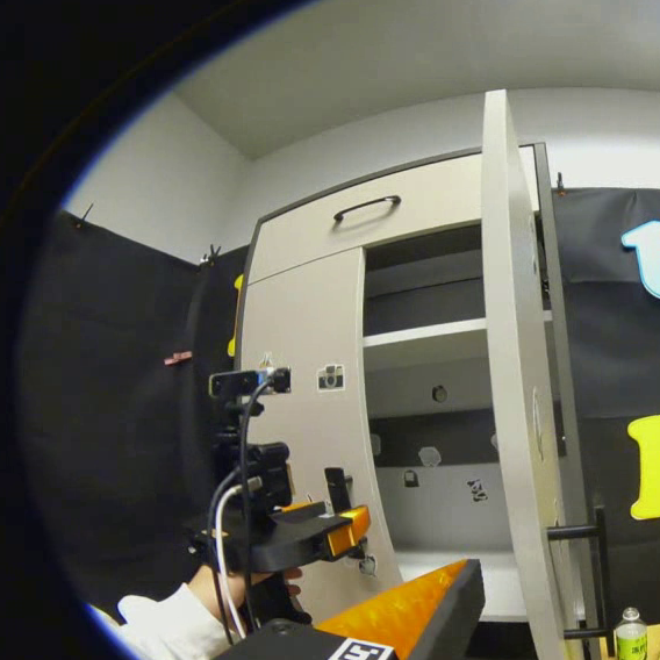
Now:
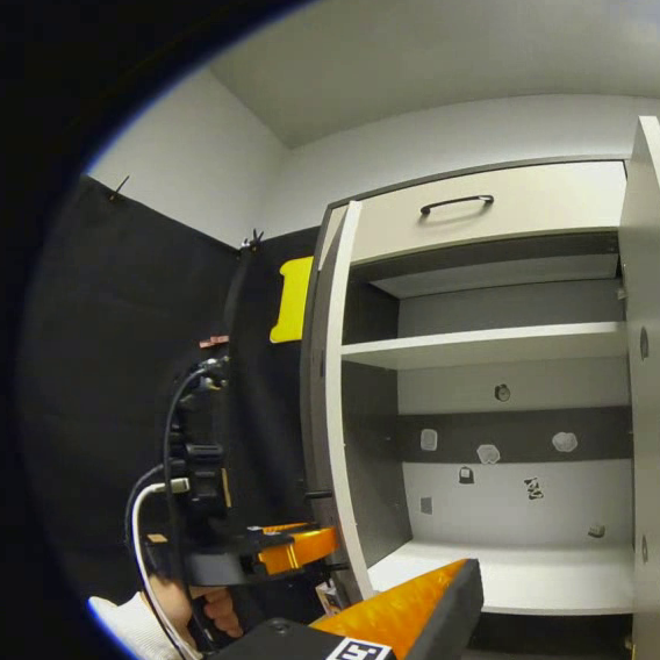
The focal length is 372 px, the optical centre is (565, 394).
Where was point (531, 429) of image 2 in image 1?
[470, 429]
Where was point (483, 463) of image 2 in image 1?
[426, 465]
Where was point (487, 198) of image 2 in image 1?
[394, 198]
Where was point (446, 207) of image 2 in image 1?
[357, 211]
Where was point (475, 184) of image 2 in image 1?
[387, 185]
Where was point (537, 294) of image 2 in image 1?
[469, 291]
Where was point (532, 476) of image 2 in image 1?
[475, 478]
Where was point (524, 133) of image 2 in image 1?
[471, 129]
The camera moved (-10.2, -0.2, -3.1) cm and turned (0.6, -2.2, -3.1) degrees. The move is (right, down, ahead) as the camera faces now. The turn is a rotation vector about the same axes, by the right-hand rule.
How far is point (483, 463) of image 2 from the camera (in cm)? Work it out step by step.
Match in image 1: (426, 465)
Lens distortion: too large to triangulate
Depth ≈ 80.3 cm
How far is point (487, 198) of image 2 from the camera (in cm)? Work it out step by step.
Match in image 1: (394, 198)
Lens distortion: too large to triangulate
Depth ≈ 48.4 cm
